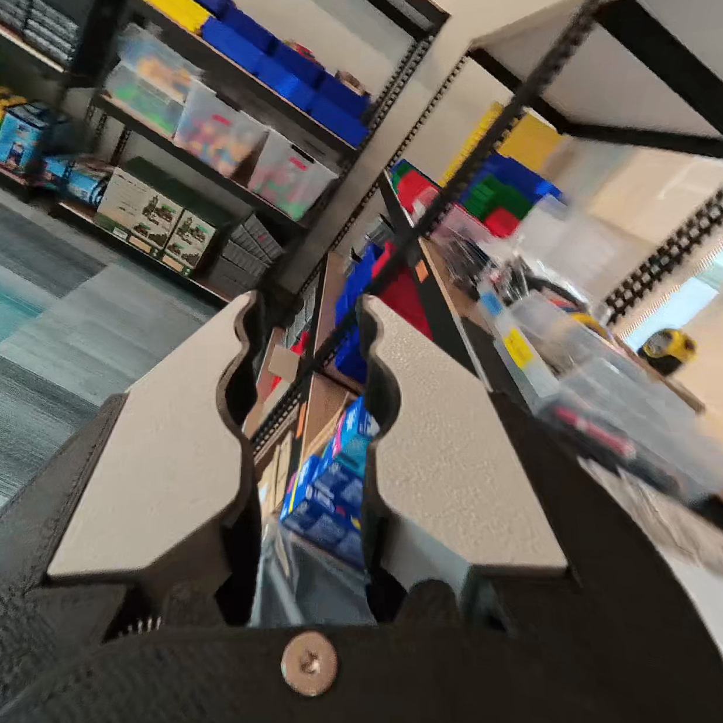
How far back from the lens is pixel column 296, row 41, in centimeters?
Around 247.9 cm.
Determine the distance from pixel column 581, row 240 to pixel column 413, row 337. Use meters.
Around 1.422 m.
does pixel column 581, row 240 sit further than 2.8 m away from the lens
No.
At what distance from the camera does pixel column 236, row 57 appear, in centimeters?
Around 201.5 cm.
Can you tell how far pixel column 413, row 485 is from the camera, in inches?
Around 3.0 in.
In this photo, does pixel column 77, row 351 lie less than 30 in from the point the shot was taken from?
No.
